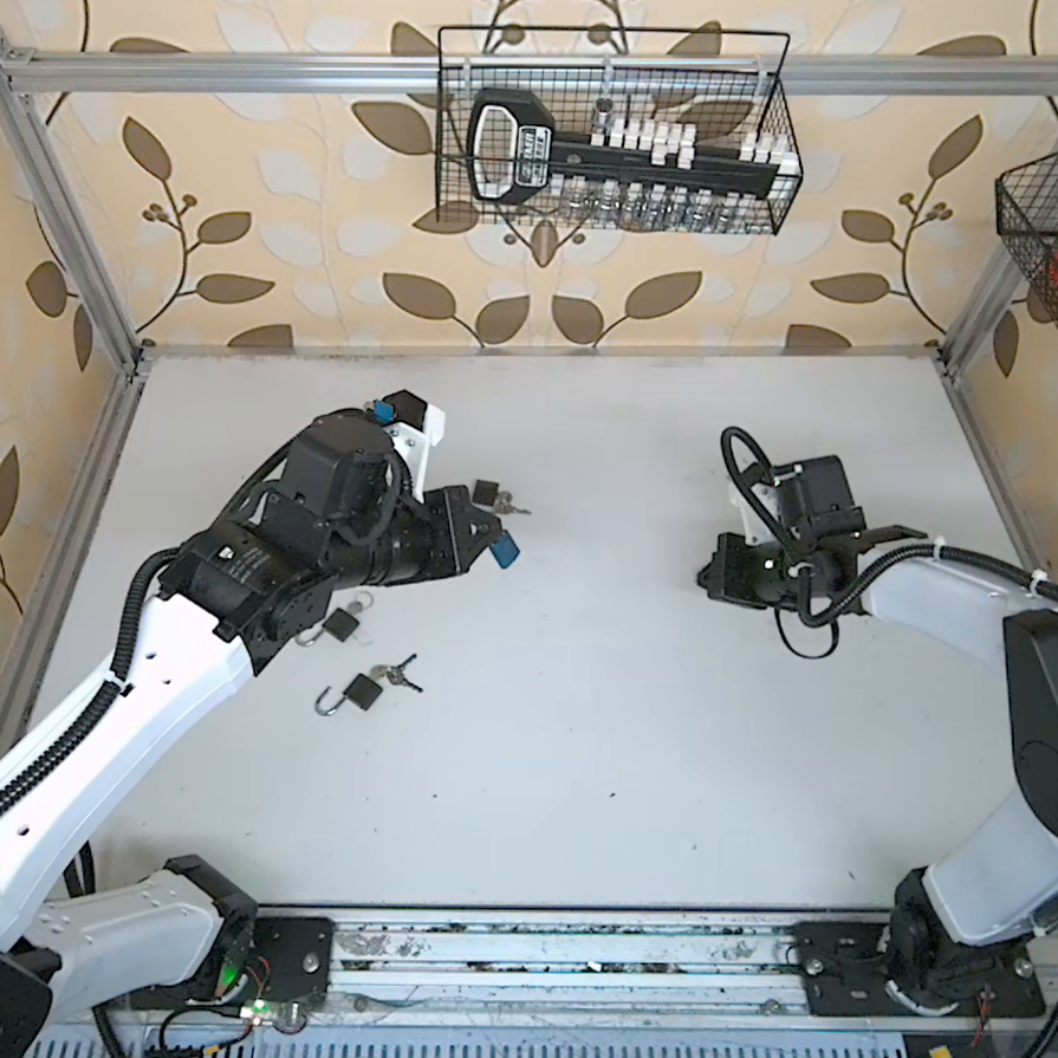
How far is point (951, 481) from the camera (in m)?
1.094
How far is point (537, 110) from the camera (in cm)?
82.7
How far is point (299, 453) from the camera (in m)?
0.551
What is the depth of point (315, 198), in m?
1.074
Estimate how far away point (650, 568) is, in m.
0.992
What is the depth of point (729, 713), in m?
0.895
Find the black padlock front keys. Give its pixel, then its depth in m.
(364, 690), 0.915 m
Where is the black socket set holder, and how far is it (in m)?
(517, 149), 0.858 m
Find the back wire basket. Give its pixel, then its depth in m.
(539, 130), 0.840 m
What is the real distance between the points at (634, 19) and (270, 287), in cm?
57.9
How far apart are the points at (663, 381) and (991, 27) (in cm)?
54.3
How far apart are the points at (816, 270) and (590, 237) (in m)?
0.307
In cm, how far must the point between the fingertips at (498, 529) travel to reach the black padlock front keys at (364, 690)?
29.5
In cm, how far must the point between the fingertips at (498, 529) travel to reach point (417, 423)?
12.2
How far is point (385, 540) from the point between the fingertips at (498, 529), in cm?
14.7
